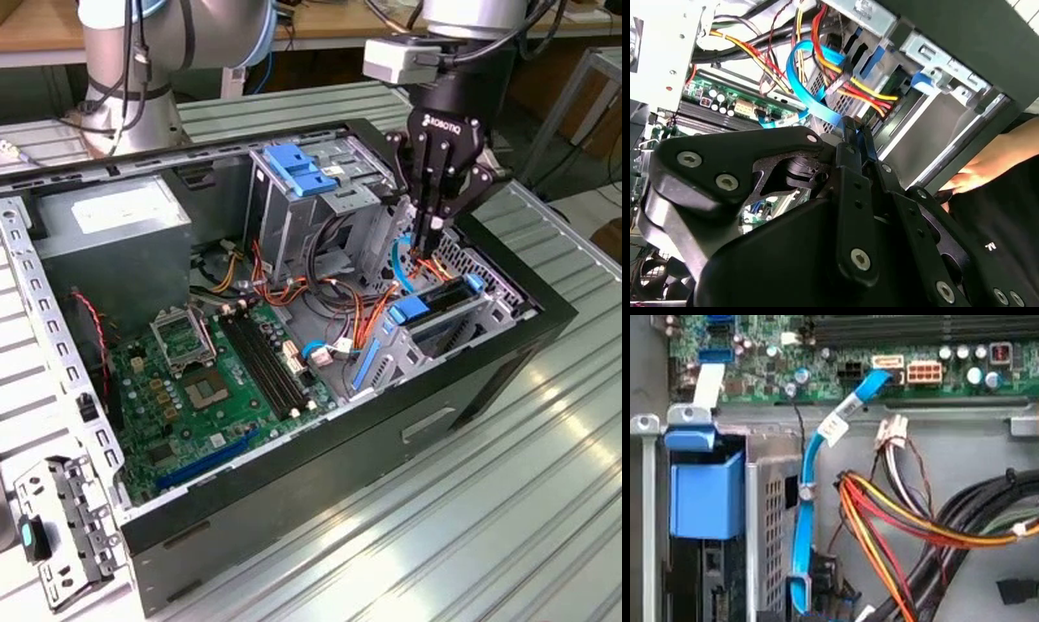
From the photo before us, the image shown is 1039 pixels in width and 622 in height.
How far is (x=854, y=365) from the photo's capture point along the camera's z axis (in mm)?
313

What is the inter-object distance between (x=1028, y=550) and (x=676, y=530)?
21.3 centimetres

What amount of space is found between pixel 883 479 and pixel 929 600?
8.2cm

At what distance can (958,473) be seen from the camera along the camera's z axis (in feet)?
1.071

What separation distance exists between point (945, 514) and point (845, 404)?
0.250 ft

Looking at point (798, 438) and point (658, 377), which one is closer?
point (798, 438)

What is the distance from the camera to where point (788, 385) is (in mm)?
326

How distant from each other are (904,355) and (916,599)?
13.4 cm

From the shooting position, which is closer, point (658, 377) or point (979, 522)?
point (979, 522)

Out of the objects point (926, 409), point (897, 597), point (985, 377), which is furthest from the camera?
point (926, 409)

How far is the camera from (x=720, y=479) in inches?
7.54

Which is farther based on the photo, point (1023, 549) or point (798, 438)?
point (1023, 549)

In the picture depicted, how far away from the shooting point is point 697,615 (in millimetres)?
200

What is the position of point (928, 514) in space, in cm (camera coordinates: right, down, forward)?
(4.8, 2.4, 29.9)

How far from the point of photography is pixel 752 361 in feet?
1.081

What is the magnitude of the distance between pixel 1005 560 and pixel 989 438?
0.229 ft

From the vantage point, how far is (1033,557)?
0.326 metres

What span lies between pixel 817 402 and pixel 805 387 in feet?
0.040

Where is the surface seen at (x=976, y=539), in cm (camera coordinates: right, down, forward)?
(6.3, 3.2, 26.0)

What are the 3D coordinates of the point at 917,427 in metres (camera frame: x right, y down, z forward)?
(0.048, -0.024, 0.326)

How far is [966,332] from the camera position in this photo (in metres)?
0.305

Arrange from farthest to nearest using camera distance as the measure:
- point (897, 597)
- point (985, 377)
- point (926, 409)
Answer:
point (926, 409)
point (985, 377)
point (897, 597)

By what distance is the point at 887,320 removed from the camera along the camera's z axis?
0.312m
